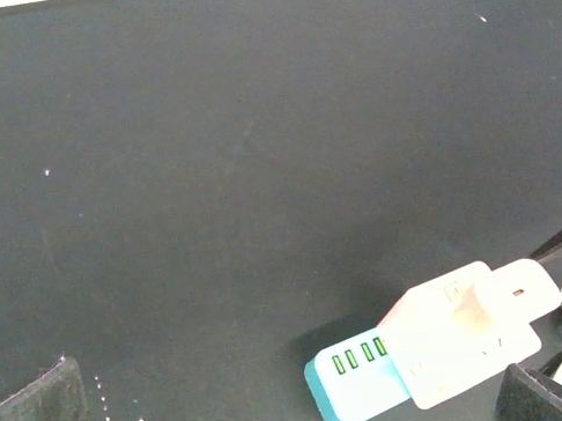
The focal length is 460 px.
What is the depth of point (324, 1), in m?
0.511
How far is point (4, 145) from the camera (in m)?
0.356
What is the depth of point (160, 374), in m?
0.296
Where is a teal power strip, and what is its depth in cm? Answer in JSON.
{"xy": [353, 379], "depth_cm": 28.7}
